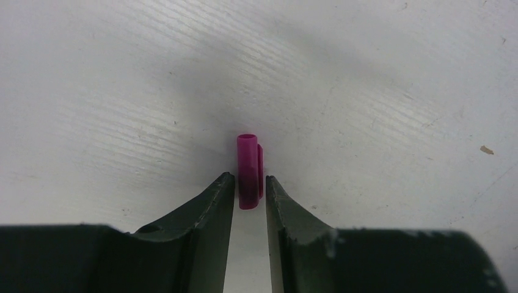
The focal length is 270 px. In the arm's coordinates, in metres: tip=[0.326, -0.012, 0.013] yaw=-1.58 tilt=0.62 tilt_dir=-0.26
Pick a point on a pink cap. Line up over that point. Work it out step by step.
Pink cap: pixel (248, 149)
Where the gripper would land: (248, 179)
Error right in the image ≈ 0.000 m
Error up in the image ≈ 0.019 m
Image right, in the arm's axes = (cos(yaw), sin(yaw)) = (cos(-1.58), sin(-1.58)) = (-0.009, -1.000)
Image up, in the arm's axes = (-sin(yaw), cos(yaw)) = (1.000, -0.009)
Move = error right × image right + error up × image up = 0.000 × (-0.009, -1.000) + 0.019 × (1.000, -0.009) = (0.019, 0.000) m
New position = tip + move = (0.326, -0.012) + (0.019, 0.000) = (0.345, -0.012) m
Distance to move = √(0.019² + 0.000²) = 0.019 m
Lined up to begin with (within 0.02 m)? 0.019 < 0.02, so yes
